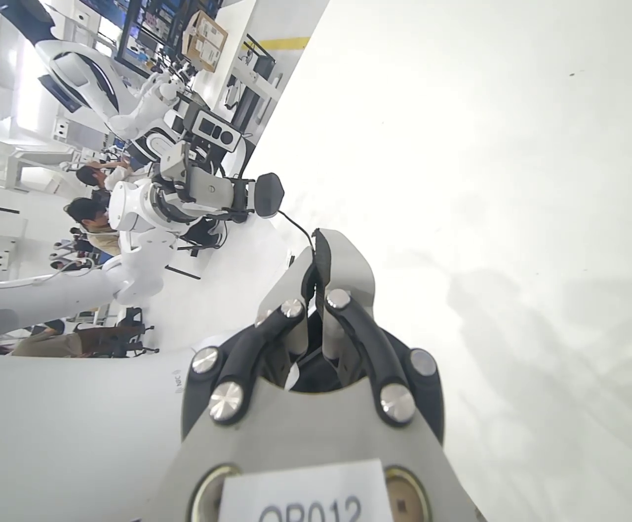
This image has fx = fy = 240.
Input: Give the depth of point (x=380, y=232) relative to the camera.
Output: about 31.6 cm
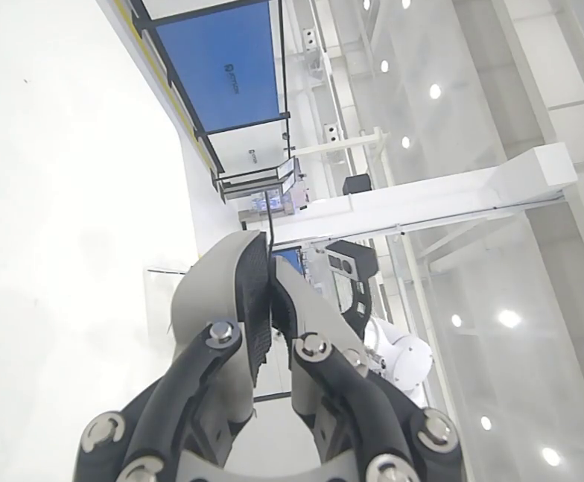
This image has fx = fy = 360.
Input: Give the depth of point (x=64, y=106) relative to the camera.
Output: about 30.8 cm
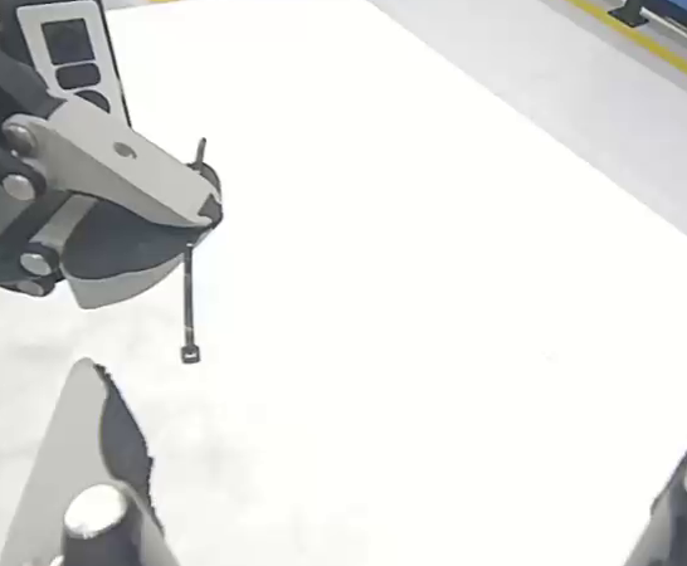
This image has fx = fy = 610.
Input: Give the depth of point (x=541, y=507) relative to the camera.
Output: about 32.0 cm
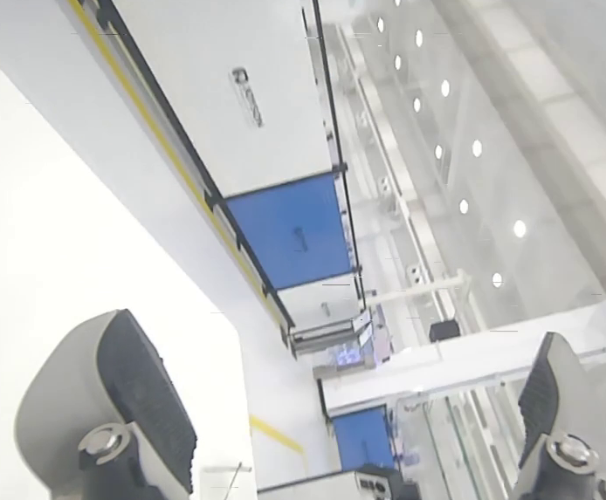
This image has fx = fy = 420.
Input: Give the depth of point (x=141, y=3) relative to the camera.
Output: about 204.7 cm
